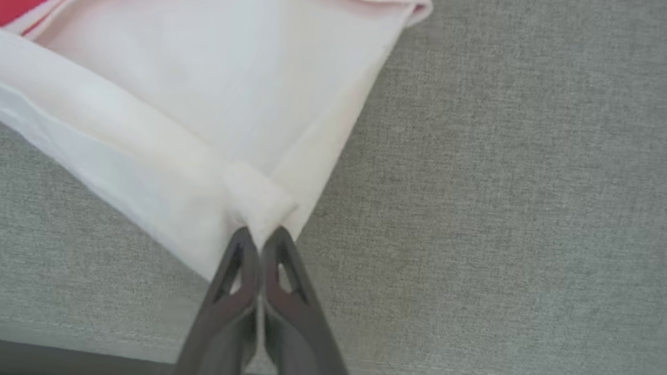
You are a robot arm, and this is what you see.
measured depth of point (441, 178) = 7.1 inches.
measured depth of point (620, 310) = 7.4 inches.
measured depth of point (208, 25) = 6.1 inches.
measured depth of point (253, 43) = 6.1 inches.
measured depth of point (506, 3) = 7.1 inches.
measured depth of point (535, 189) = 7.2 inches.
